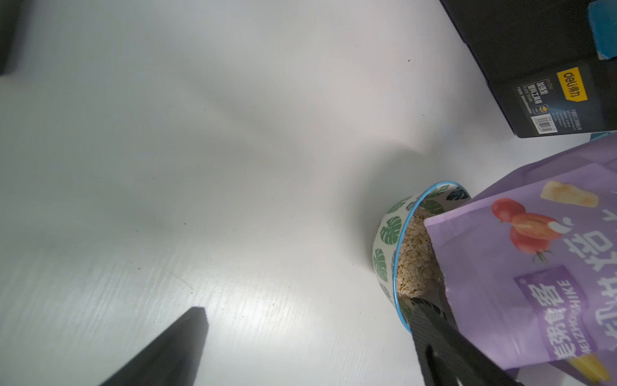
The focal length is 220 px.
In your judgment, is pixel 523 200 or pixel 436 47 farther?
pixel 436 47

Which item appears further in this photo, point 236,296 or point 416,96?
point 416,96

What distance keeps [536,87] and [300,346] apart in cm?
39.5

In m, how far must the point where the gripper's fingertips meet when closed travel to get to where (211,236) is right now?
0.083

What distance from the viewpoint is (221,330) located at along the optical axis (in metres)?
0.149

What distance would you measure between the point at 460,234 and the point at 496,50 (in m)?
0.245

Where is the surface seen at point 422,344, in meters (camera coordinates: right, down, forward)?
(0.046, 0.057, 0.086)

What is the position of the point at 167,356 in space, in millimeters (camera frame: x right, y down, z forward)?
(-46, 50, 70)

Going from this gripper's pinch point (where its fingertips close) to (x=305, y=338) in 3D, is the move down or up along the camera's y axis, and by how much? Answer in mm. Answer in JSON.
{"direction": "down", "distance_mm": 65}

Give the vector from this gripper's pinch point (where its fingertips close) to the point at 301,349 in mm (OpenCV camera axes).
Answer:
(-5, 73, 85)

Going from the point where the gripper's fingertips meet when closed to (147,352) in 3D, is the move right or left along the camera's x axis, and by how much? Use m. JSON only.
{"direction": "left", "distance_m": 0.050}

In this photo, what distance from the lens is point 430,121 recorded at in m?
0.247

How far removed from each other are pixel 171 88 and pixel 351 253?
17.8cm

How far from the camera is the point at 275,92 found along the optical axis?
15.8 cm

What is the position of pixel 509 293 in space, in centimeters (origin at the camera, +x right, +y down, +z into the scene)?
(12.0, 5.7, 12.8)

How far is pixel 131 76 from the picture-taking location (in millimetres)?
119

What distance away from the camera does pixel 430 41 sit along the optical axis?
241 mm

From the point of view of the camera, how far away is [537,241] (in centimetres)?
13.3

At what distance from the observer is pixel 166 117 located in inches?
5.02

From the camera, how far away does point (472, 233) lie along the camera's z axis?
0.152 meters

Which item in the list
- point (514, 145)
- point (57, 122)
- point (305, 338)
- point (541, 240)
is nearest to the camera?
point (57, 122)

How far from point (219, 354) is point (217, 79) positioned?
173 millimetres

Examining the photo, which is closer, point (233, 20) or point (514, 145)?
point (233, 20)

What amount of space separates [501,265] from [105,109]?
0.808 ft

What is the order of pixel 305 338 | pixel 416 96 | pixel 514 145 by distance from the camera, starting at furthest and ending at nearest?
pixel 514 145 > pixel 416 96 > pixel 305 338

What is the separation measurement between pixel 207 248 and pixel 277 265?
52 millimetres

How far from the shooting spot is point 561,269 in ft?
0.404
